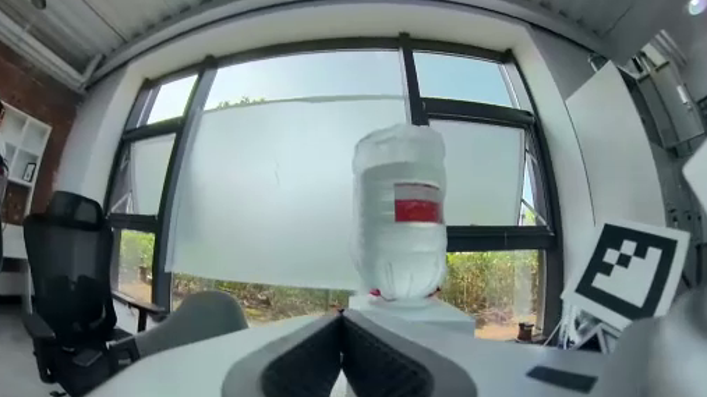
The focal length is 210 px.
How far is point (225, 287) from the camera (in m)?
1.258
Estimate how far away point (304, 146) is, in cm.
130.2
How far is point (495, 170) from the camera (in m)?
1.168
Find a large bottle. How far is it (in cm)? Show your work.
Pixel: (399, 160)
Endpoints: (354, 216), (442, 215)
Size in the image = √((442 − 354)² + (216 − 215)²) = 88 px
Real size ≈ 23.2 cm
Distance from the camera = focal length × real size / size in the image = 210 × 23.2 / 88 = 55.4 cm
